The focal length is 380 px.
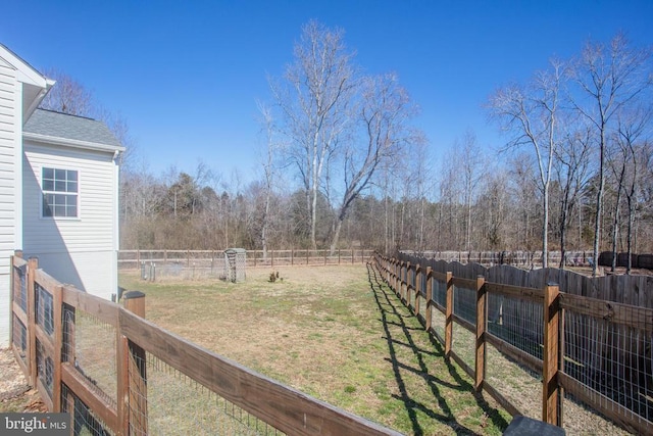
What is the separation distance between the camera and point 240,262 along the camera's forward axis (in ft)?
54.7

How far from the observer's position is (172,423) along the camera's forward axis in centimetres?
377

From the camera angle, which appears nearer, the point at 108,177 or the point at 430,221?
the point at 108,177

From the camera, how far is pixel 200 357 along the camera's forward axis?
1.52 metres

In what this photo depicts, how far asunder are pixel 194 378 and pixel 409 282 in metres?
9.12

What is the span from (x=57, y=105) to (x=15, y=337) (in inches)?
1061

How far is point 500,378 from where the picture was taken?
508cm

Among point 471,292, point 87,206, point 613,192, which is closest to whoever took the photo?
point 471,292

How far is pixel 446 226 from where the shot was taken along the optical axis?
39.5m

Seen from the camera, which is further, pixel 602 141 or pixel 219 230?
pixel 219 230

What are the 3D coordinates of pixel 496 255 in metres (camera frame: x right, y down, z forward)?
(13.40, 2.98, 30.19)

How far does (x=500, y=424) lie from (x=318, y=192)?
32.9 m

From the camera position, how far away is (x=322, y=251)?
94.8 feet

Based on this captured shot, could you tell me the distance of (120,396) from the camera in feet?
6.95

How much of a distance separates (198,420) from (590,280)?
5.90 metres

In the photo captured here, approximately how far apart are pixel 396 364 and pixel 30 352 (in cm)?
456

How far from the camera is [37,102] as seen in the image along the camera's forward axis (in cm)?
786

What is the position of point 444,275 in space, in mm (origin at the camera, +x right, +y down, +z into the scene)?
(2044, 991, 6637)

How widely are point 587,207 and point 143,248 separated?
4795cm

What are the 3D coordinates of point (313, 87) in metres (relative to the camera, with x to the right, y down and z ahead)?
(-1.03, -10.55, 30.91)

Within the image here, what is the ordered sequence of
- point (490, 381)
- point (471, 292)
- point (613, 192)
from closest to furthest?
point (490, 381) < point (471, 292) < point (613, 192)

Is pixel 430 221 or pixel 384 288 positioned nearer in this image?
pixel 384 288

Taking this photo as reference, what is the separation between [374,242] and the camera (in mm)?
38562
